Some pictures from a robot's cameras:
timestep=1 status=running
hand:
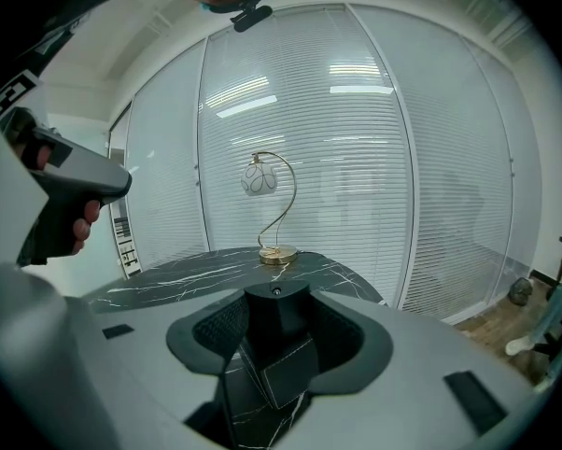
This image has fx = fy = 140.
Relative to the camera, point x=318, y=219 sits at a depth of 24.5 inches.
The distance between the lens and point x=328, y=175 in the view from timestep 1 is 22.6 inches.
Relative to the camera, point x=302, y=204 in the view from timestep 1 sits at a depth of 24.7 inches.
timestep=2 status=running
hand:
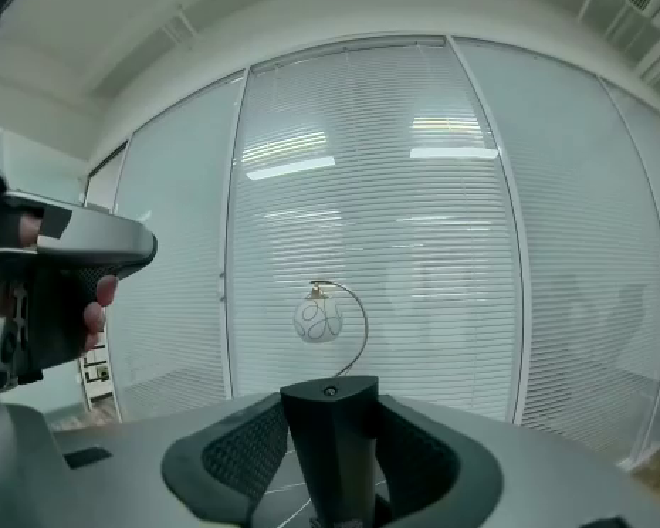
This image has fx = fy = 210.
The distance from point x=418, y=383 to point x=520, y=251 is 21.7 inches.
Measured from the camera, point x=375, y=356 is 25.5 inches away.
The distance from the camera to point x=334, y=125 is 32.1 inches.
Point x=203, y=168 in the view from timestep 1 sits 28.1 inches from the camera.
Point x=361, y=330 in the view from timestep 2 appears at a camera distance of 26.5 inches.
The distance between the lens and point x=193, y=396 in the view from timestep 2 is 30.7 inches.
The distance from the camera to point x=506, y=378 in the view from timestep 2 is 20.7 inches.
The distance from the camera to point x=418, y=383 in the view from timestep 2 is 23.6 inches.
